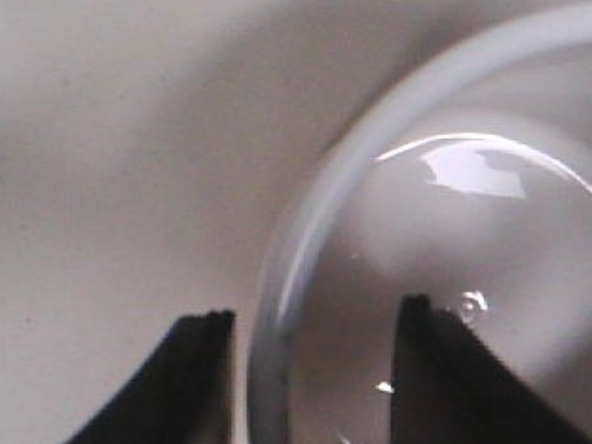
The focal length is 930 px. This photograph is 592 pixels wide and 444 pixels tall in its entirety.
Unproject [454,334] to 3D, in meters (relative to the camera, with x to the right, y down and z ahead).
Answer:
(0.019, 0.013, 0.111)

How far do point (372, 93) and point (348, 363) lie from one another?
0.181 feet

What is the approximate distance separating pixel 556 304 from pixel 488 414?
105 mm

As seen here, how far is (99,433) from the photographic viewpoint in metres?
0.088

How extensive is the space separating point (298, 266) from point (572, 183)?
90mm

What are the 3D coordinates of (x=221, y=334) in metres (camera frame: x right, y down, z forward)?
(-0.009, 0.013, 0.111)

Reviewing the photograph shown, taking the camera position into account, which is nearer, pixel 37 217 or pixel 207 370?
pixel 207 370

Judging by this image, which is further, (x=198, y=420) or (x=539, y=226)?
(x=539, y=226)

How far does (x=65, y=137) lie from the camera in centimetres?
18.7

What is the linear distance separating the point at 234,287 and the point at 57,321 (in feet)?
0.116

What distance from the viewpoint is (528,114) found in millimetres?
181

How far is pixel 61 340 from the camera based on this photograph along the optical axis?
0.189 m

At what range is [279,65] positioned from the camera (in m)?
0.190

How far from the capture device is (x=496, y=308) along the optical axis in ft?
0.627

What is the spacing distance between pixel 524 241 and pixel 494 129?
24 millimetres

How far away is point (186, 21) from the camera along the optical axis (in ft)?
0.617

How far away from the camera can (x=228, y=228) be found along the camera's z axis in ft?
0.625

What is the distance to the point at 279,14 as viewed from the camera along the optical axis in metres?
0.189

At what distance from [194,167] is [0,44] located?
0.045 m

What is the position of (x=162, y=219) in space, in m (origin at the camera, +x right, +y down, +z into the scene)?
(-0.027, -0.001, 0.189)

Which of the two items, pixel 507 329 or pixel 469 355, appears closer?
pixel 469 355
